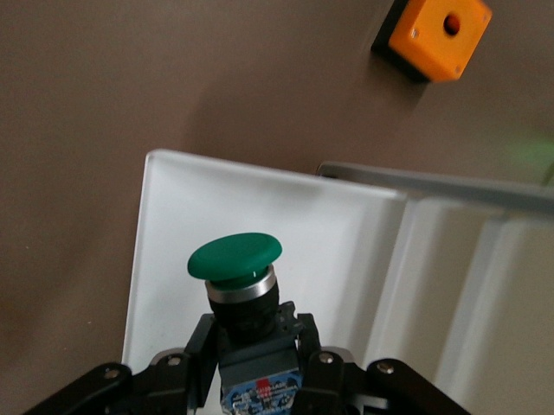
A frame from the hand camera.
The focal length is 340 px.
Would the green button located at column 234, row 261 make it through a 3 inches-wide passage?
Answer:
Yes
